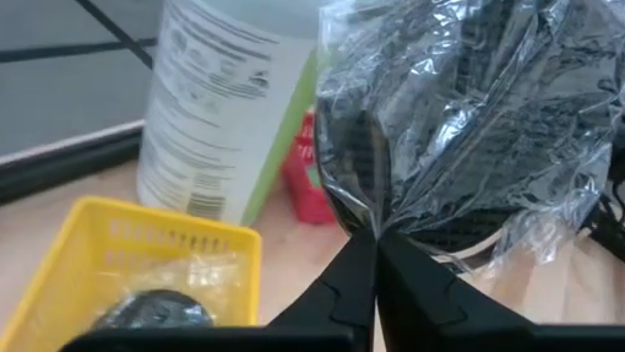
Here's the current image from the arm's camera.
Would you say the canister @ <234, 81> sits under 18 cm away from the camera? no
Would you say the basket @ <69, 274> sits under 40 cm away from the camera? yes
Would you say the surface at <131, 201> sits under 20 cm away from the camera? no
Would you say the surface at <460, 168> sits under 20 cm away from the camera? yes
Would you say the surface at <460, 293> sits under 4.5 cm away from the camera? no
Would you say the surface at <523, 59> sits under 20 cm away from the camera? yes
